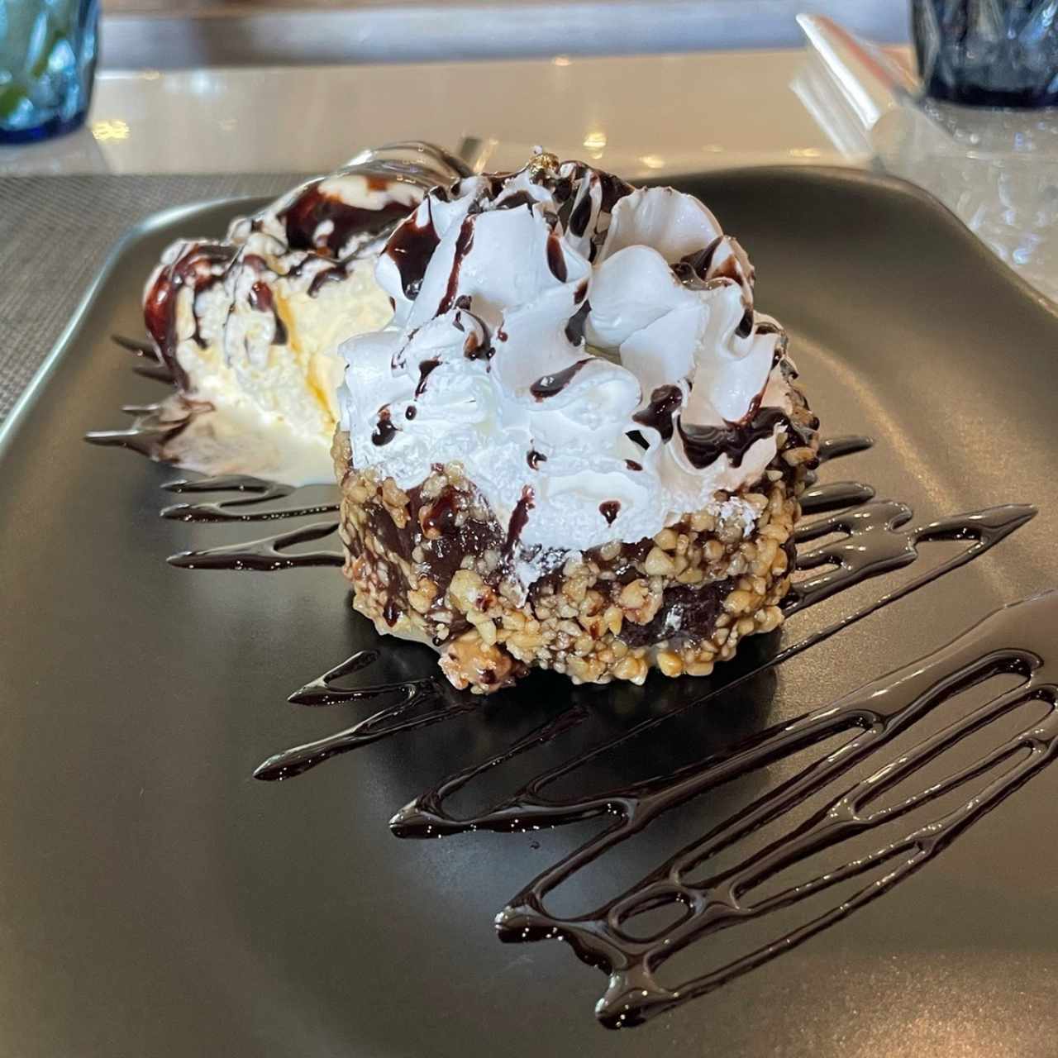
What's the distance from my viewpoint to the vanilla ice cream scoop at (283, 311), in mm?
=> 362
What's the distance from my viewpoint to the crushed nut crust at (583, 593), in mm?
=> 288
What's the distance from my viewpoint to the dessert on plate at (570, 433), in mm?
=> 279
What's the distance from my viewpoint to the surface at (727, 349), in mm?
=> 287
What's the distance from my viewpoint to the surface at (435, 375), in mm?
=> 282
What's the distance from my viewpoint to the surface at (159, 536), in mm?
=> 333
